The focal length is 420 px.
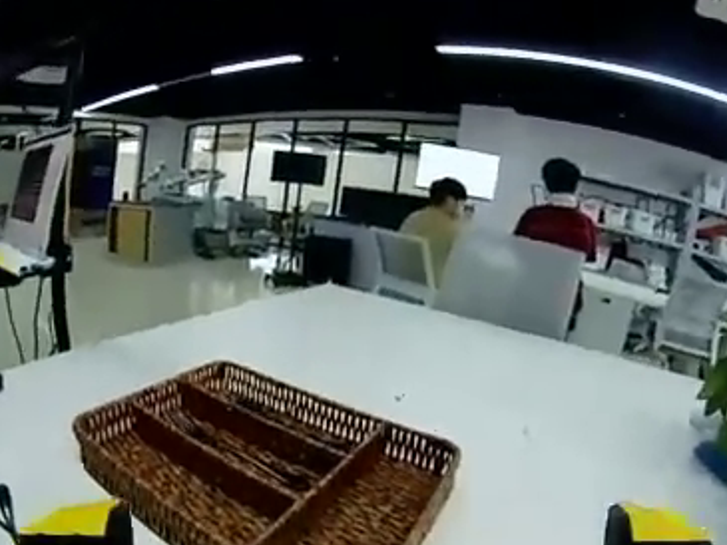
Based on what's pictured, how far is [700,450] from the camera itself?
0.507 m

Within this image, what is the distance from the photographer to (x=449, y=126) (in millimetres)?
4821

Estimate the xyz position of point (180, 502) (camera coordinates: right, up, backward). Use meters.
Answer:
(-0.177, -0.214, -0.329)

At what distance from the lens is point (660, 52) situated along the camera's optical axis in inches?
89.98

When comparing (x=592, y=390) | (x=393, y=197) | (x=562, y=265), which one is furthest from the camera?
(x=393, y=197)

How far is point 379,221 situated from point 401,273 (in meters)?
2.376

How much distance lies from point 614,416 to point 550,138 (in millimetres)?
4268

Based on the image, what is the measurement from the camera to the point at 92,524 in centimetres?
7.6

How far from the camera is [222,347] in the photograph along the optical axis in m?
0.740

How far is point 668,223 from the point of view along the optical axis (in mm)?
3433

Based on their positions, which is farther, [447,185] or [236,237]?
[236,237]

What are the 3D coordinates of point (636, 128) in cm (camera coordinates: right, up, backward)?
(284.6, 162.2, -358.8)

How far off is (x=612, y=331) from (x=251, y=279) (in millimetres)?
3439

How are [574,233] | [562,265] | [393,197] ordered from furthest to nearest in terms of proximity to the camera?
[393,197]
[574,233]
[562,265]

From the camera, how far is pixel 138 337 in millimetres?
720

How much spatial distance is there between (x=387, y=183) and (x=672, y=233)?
3.360m

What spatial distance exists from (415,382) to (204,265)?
14.874 feet

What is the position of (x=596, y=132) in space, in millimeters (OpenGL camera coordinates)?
(2498, 1597, -3898)

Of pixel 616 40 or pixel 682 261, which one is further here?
pixel 682 261

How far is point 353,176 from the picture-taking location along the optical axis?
5.234m

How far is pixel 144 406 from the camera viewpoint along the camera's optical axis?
438 millimetres

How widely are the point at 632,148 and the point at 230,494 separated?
4746 millimetres

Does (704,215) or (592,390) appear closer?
(592,390)
